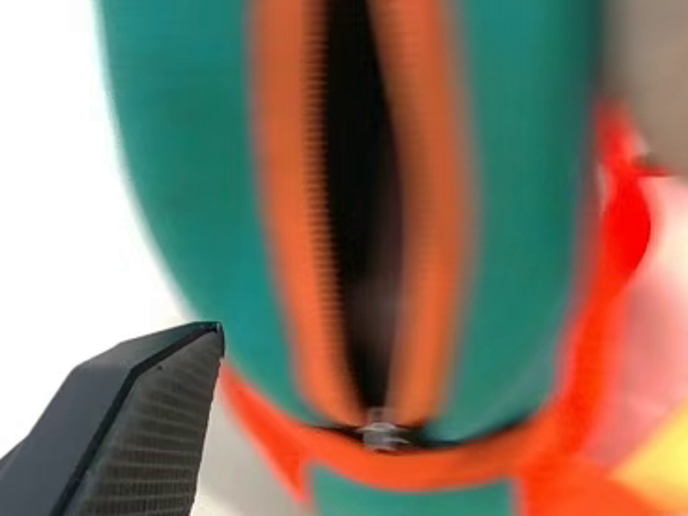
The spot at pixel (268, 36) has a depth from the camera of 9.2 centimeters.
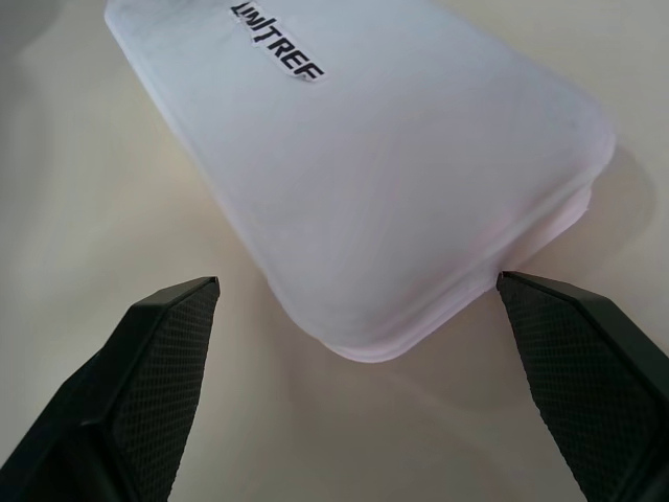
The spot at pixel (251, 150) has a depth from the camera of 11.0 centimeters.
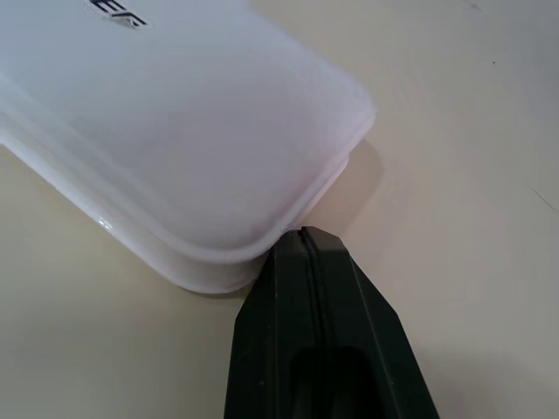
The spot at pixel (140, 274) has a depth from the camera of 8.9 centimeters.
